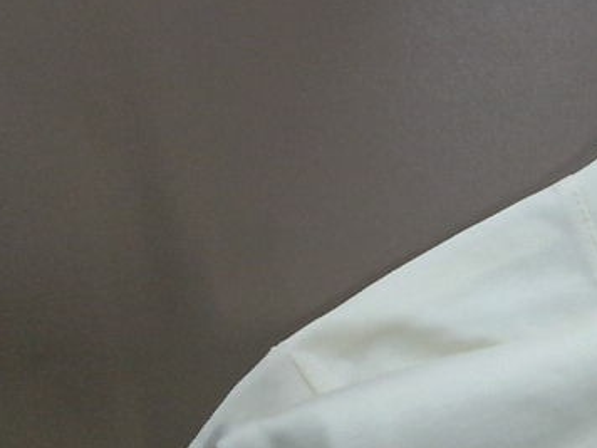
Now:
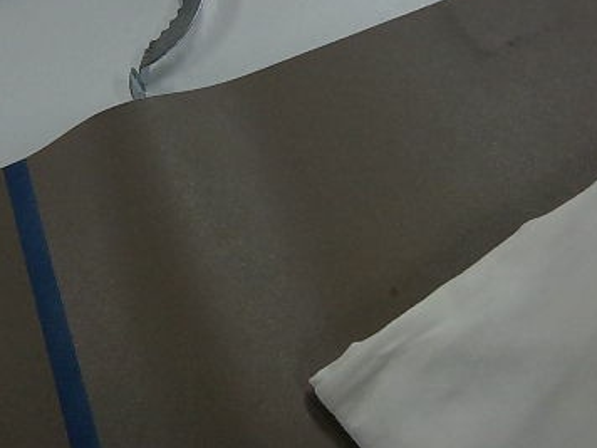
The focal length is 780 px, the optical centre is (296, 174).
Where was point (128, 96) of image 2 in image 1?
out of view
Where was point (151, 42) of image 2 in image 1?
out of view
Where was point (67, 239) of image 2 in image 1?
out of view
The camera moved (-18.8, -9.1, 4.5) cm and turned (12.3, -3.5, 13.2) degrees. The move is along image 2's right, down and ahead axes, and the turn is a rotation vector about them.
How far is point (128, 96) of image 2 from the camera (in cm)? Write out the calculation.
In image 1: out of view, so can't triangulate
Depth ≈ 47.1 cm
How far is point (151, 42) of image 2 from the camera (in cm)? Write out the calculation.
In image 1: out of view, so can't triangulate
Depth ≈ 47.1 cm
